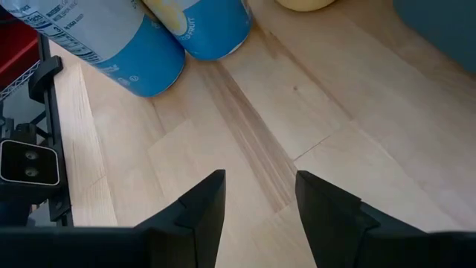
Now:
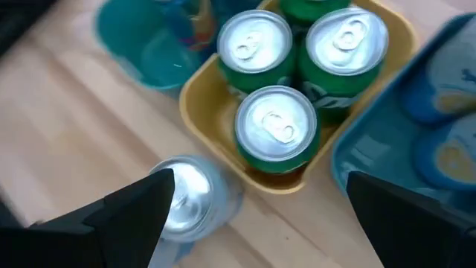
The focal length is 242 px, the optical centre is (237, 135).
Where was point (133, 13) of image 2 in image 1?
out of view
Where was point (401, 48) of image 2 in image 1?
out of view
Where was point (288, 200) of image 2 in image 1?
[310, 39]
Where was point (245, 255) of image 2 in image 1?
[228, 101]
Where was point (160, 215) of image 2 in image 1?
on the gripper
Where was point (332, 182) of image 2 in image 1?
[387, 15]
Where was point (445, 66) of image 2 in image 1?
out of view
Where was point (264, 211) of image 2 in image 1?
[271, 50]
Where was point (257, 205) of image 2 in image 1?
[264, 44]
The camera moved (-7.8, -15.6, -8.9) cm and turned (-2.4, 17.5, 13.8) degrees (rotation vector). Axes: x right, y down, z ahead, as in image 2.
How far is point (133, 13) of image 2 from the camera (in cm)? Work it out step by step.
Match in image 1: out of view, so can't triangulate
Depth: about 29.9 cm
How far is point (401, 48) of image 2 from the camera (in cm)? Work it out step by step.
Match in image 1: out of view, so can't triangulate
Depth: about 24.4 cm
